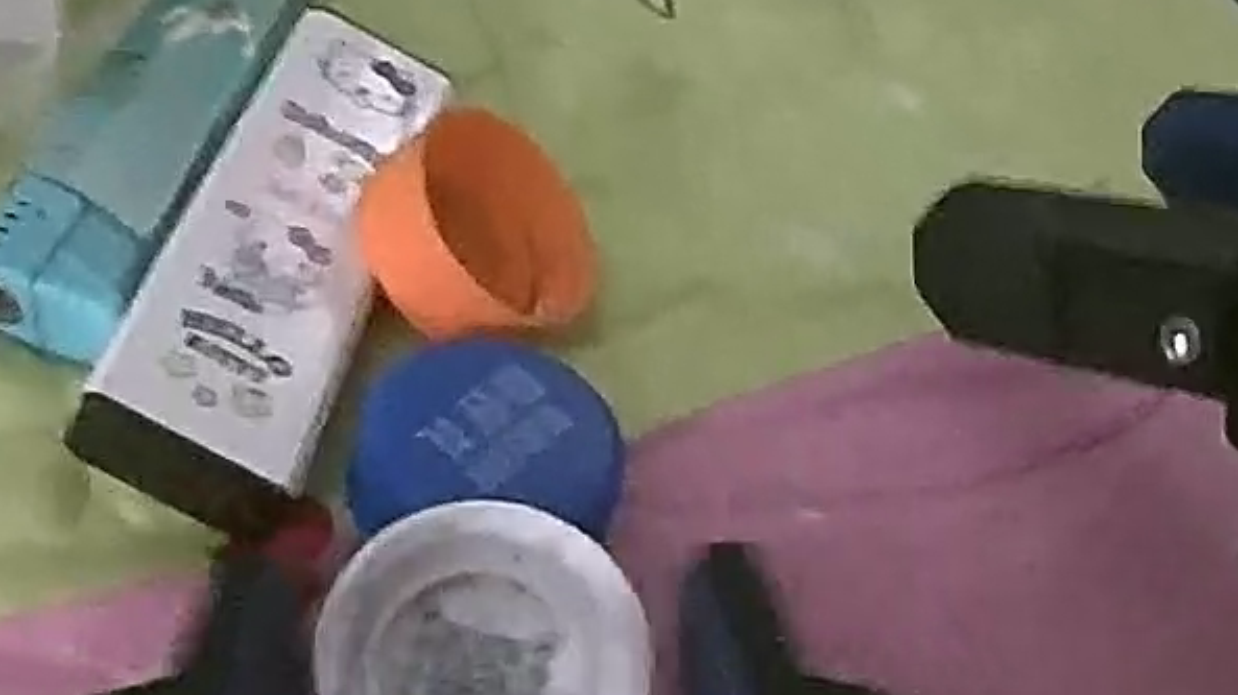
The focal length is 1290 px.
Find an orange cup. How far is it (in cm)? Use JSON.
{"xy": [481, 232], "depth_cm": 16.0}
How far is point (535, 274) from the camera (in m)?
0.162
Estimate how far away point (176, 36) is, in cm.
17.8
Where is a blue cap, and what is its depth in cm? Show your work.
Location: (491, 441)
Opposite edges: (350, 441), (624, 436)
Size in pixels = sqrt((624 - 350)^2 + (441 - 436)^2) = 274 px
Actual size ≈ 3.0 cm
Depth = focal length * actual size / size in pixels = 1290 * 3.0 / 274 = 14.1 cm
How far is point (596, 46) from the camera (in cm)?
21.6
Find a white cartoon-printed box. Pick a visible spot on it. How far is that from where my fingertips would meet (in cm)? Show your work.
Where the fingertips would meet: pixel (490, 578), depth ≈ 13.1 cm
White cartoon-printed box: pixel (262, 274), depth ≈ 14.6 cm
Forward = object depth - fingertip depth = 14.6 - 13.1 = 1.5 cm
Right of the fingertips ≈ -2.6 cm
Down from the fingertips ≈ -3.1 cm
Distance = sqrt(forward^2 + right^2 + down^2) = sqrt(1.5^2 + (-2.6)^2 + (-3.1)^2) = 4.3 cm
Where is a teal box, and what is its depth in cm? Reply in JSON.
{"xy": [147, 149], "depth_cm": 16.1}
